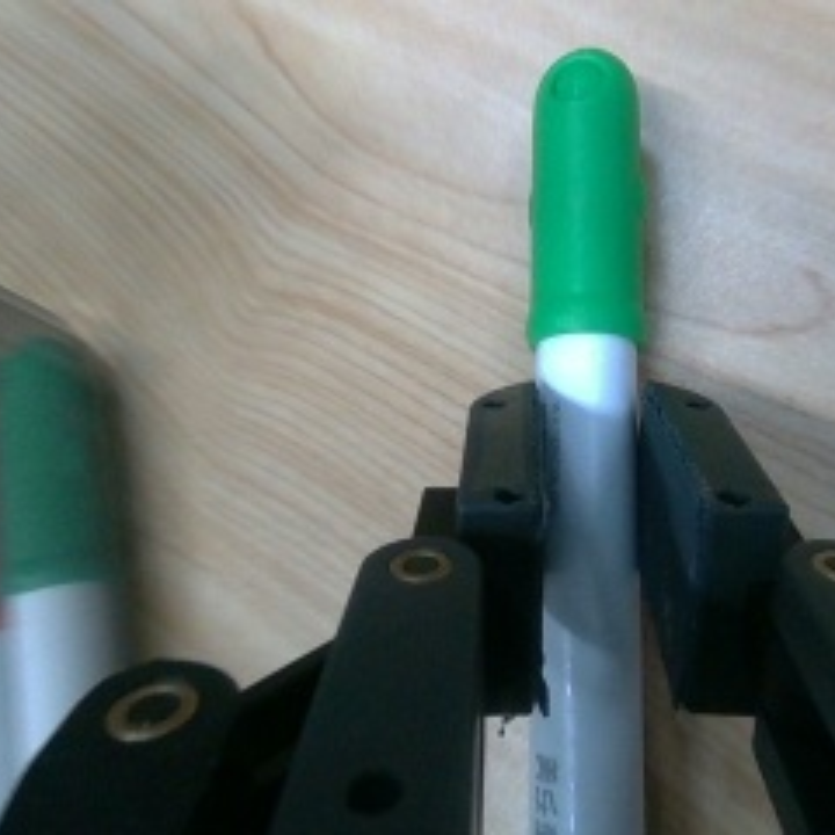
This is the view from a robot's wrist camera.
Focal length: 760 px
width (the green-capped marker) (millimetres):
15
